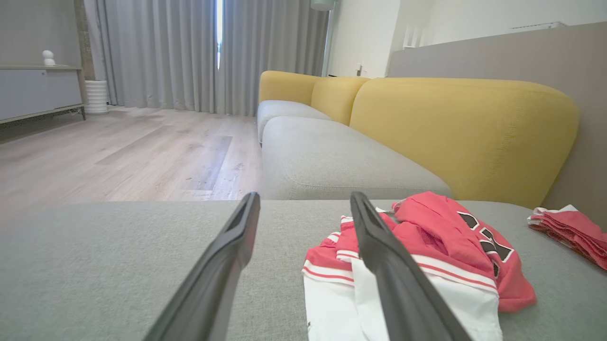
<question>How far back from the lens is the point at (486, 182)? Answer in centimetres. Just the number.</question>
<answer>69.8</answer>
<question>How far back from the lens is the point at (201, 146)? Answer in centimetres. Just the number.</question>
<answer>185.1</answer>
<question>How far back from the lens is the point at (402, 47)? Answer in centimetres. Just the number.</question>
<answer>172.2</answer>
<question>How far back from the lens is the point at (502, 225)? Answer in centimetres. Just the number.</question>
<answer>43.4</answer>
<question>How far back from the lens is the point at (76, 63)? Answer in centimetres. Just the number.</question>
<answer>230.3</answer>
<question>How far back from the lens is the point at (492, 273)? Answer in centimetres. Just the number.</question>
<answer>23.7</answer>
